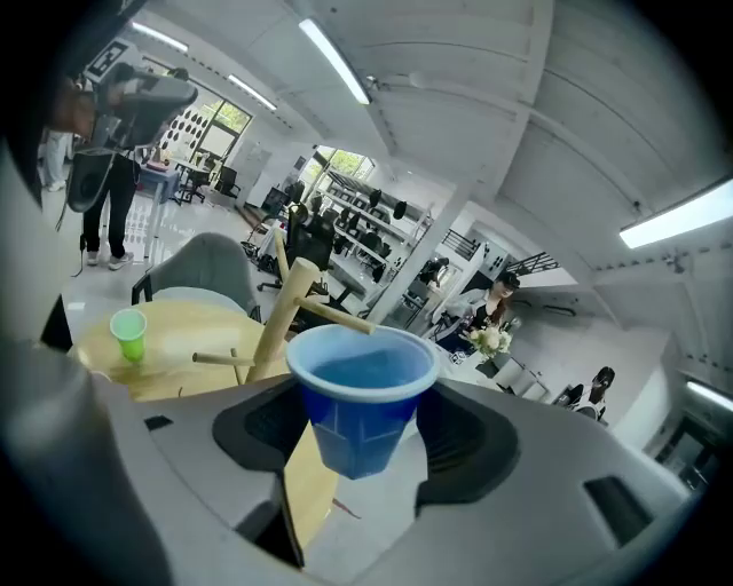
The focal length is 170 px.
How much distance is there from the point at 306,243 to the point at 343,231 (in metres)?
1.44

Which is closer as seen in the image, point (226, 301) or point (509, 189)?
point (226, 301)

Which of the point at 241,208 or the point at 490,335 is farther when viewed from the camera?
the point at 241,208

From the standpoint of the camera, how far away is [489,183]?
1995 mm

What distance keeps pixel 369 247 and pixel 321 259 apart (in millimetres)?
1222

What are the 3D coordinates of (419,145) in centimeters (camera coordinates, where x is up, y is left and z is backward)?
(233.9, -88.0, -223.9)

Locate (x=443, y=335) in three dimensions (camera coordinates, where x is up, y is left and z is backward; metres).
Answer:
(-0.357, -0.630, -1.295)

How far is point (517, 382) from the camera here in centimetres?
315.3

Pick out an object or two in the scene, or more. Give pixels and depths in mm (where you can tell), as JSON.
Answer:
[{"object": "mug tree", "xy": [275, 326], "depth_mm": 146}, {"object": "blue cup", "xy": [361, 395]}]

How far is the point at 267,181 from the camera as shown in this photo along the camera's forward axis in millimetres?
4394

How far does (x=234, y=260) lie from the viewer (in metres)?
0.70

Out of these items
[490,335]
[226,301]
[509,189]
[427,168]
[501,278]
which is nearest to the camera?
[226,301]

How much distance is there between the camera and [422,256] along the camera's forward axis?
2.59 m

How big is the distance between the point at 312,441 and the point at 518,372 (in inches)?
174.82

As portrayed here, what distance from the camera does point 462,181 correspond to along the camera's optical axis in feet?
7.34

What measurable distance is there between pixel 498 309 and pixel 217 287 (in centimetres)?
202.7

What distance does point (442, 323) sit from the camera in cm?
138.2

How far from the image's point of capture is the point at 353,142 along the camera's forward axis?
10.104 ft
